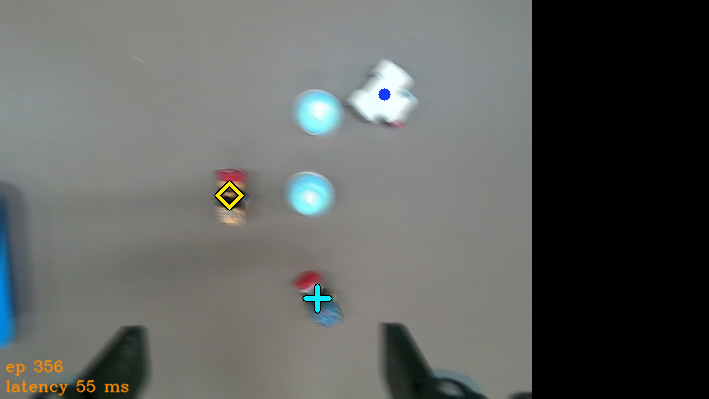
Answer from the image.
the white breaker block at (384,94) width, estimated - 8.1 centimeters
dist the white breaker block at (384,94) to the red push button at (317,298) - 31.1 centimeters
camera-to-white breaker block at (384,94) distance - 54.6 centimeters
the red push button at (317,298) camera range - 60.0 centimeters
